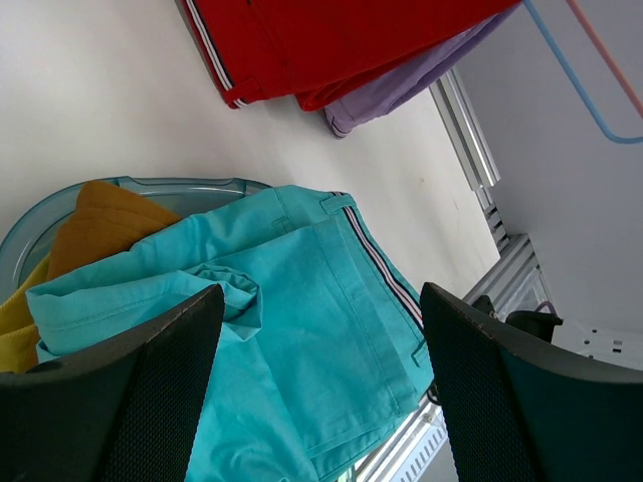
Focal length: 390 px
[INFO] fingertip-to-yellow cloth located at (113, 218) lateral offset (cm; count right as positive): -13.3
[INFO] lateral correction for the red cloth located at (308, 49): left
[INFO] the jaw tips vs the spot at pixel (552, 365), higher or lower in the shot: higher
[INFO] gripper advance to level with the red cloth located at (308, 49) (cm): 25.5
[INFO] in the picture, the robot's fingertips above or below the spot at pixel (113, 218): below
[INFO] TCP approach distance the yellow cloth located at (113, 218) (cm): 9.0
